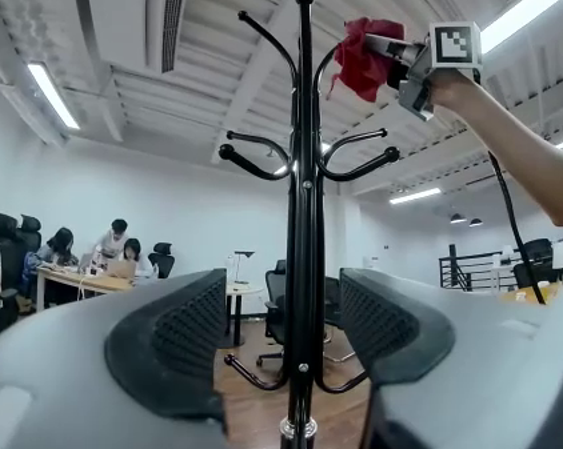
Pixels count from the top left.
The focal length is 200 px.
Q: which one closer to camera, pixel (452,72) or pixel (206,15)?
A: Pixel (452,72)
Q: Estimate the distance from the camera to the pole seen at (302,239).
A: ~27.1 cm
Q: So how far is the pole seen at (302,239) from pixel (256,200)?
A: ~334.6 cm
